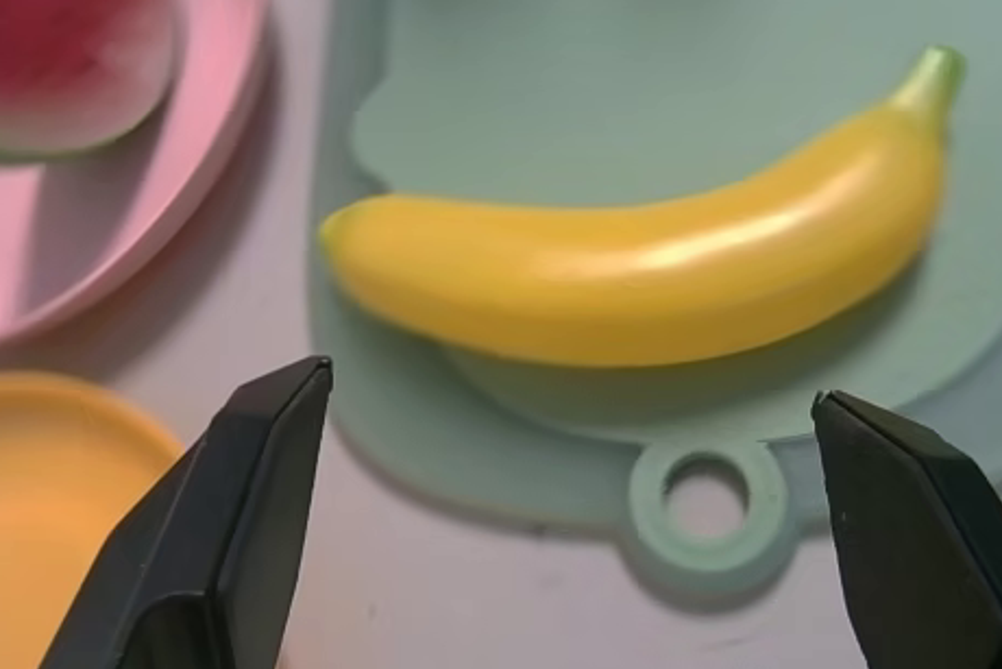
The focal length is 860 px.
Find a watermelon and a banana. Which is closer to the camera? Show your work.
Watermelon: pixel (51, 55), depth ≈ 24.4 cm
Banana: pixel (739, 266), depth ≈ 18.9 cm
Comparison: 18.9 < 24.4
Answer: banana
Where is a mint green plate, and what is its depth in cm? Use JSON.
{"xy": [613, 16], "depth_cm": 25.6}
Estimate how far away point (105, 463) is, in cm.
24.7
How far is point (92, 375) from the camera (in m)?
0.272
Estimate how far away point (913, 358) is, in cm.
19.7
